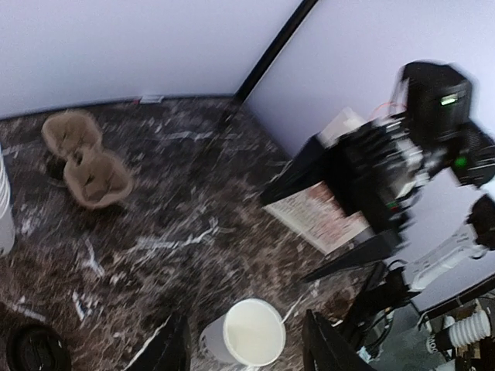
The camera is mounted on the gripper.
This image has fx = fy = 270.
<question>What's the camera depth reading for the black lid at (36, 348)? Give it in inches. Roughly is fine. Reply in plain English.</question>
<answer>Looks like 9 in.</answer>
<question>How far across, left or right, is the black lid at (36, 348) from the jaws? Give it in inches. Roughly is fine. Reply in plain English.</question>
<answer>10 in left or so.</answer>
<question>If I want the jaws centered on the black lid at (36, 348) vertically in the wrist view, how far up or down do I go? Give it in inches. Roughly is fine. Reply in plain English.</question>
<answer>That's 7 in down, gripper frame.</answer>
